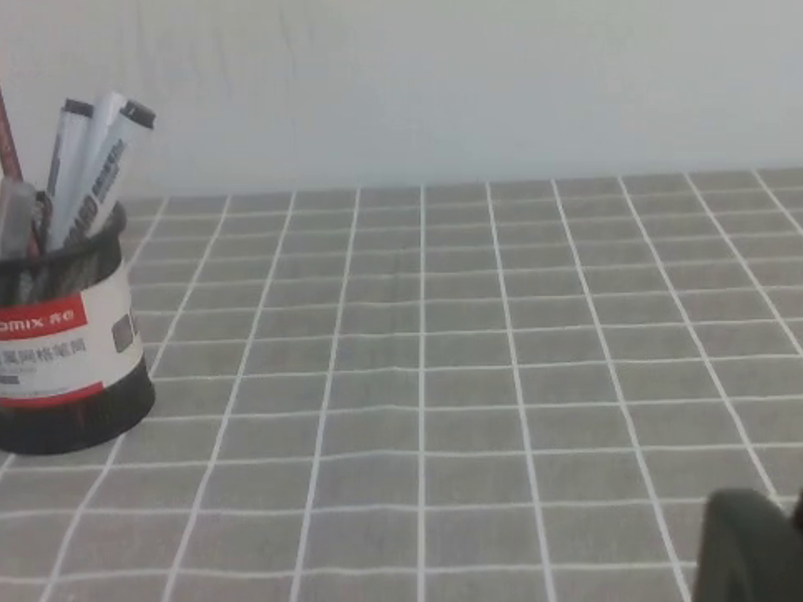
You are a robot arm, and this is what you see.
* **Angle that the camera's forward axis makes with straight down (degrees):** 64 degrees
